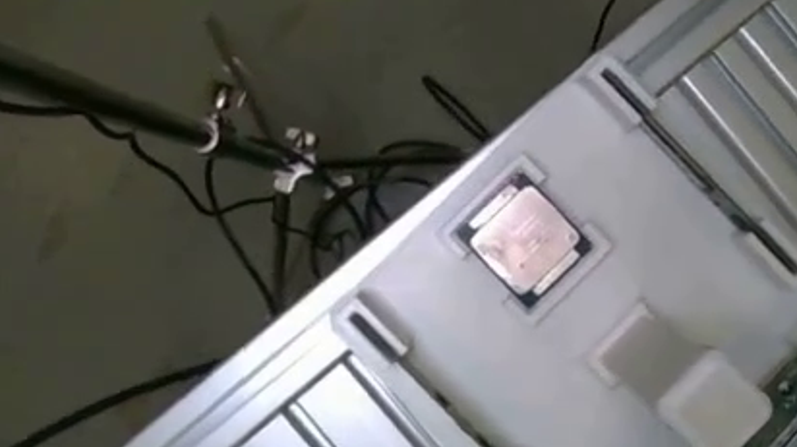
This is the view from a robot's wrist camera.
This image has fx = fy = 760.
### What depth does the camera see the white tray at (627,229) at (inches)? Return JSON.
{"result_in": 15.0}

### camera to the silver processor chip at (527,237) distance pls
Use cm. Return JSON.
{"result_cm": 36.7}

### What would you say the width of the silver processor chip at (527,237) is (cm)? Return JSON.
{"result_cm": 5.3}

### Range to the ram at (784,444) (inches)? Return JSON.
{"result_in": 12.8}

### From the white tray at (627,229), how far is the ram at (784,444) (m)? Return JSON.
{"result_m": 0.122}

